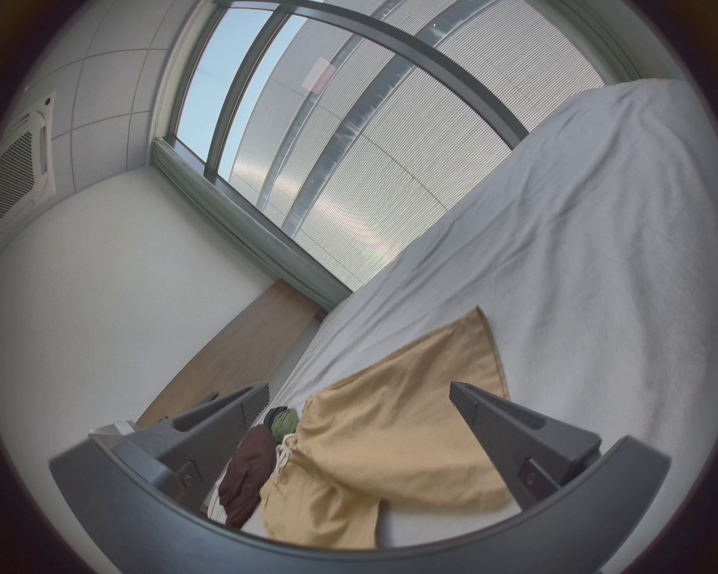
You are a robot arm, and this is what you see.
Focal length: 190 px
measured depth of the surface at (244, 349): 1.00 m
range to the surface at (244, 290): 1.28 m
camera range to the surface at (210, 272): 1.17 m
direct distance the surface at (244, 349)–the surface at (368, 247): 0.99 m
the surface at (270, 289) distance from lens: 1.34 m
